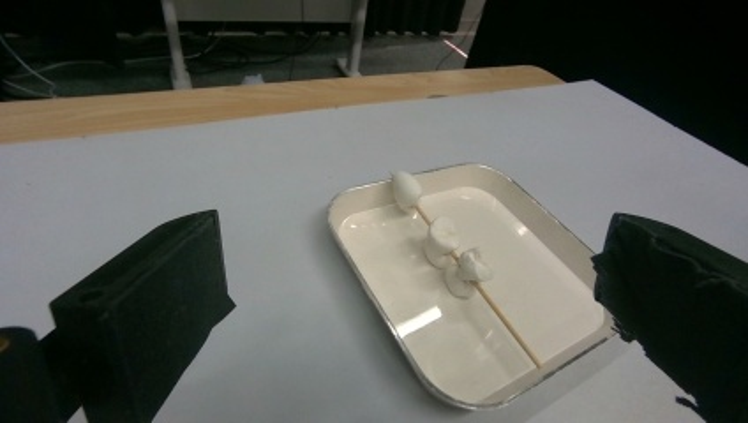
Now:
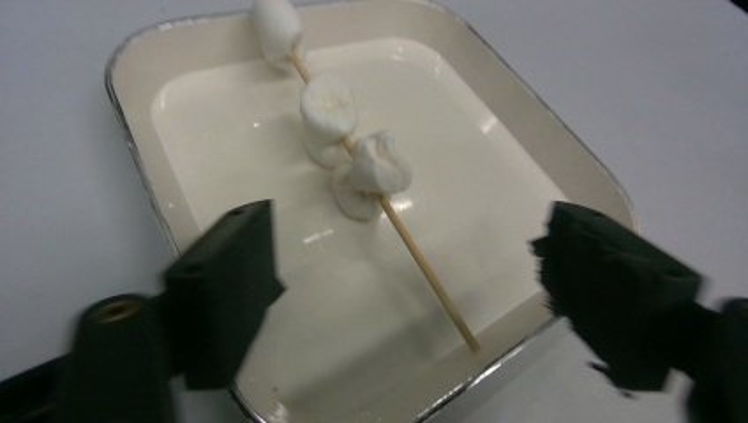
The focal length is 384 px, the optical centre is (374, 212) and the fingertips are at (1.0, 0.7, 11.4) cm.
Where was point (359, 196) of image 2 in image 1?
[462, 283]
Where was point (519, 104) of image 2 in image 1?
[548, 226]
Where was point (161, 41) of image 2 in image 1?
[346, 198]
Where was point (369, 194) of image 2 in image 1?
[469, 282]
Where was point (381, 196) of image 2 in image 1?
[476, 283]
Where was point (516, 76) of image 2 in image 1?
[544, 209]
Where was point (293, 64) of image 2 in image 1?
[416, 209]
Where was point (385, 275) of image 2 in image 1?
[480, 329]
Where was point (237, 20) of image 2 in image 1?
[382, 184]
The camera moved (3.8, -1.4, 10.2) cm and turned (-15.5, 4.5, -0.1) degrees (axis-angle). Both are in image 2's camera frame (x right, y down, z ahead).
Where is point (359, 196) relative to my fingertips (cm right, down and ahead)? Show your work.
Match in image 1: (462, 283)
Lens distortion: small
Corrected for the turn = (462, 283) rotated by (15.5, -4.5, 0.1) degrees = (430, 178)
Shift in x = 430 - 359 = 71 px
Pixels from centre = 430 - 374 = 56 px
Depth = (focal length * move right - pixels from centre * move ahead) / shift = (384 * 3.8 - 56 * 10.2) / 71 = (1459.2 - 571.2) / 71 = 888 / 71 = 12.5 cm
Right of the camera = (x - centre x) * depth / focal length = (359 - 374) * 12.5 / 384 = -0.5 cm
Down from the camera = (y - centre y) * depth / focal length = (196 - 212) * 12.5 / 384 = -0.5 cm
From the fingertips = (right, down, depth) - fingertips = (-0.5, -0.5, 12.5) - (1.0, 0.7, 11.4) = (-1.5, -1.2, 1.1) cm
Between the fingers? maybe
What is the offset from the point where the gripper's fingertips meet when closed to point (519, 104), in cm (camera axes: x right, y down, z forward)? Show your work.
Match in image 1: (548, 226)
Lens distortion: small, but the parallax is too slight for a reliable depth
Depth by eye ≈ 16.6 cm
Right of the camera = (x - centre x) * depth / focal length = (519 - 374) * 16.6 / 384 = 6.3 cm
Down from the camera = (y - centre y) * depth / focal length = (104 - 212) * 16.6 / 384 = -4.7 cm
From the fingertips = (right, down, depth) - fingertips = (6.3, -4.7, 16.6) - (1.0, 0.7, 11.4) = (5.3, -5.4, 5.2) cm
Between the fingers? no
